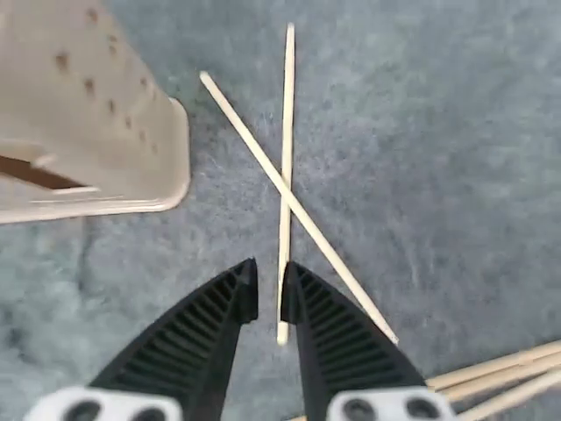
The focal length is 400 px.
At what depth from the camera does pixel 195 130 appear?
257 millimetres

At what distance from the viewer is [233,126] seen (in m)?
0.26

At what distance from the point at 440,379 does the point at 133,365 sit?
0.608 ft

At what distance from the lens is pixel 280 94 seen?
257mm

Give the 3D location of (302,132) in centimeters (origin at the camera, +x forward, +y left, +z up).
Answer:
(25.1, -1.7, 4.6)

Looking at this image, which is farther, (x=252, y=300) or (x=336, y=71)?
(x=336, y=71)

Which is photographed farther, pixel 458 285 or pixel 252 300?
pixel 458 285

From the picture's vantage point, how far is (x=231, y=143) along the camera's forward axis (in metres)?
0.25

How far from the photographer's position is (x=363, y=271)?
0.23m

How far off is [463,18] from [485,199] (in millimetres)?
119

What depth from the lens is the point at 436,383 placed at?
0.706 feet

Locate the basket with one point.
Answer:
(96,139)

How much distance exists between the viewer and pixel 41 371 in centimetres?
23.7

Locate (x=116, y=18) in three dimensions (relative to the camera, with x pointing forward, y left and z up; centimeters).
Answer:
(27.8, 11.1, 13.0)

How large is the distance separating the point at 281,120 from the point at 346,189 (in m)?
0.06

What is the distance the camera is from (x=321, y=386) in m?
0.08

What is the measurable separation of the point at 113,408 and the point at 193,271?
0.556ft

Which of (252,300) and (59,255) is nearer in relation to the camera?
(252,300)
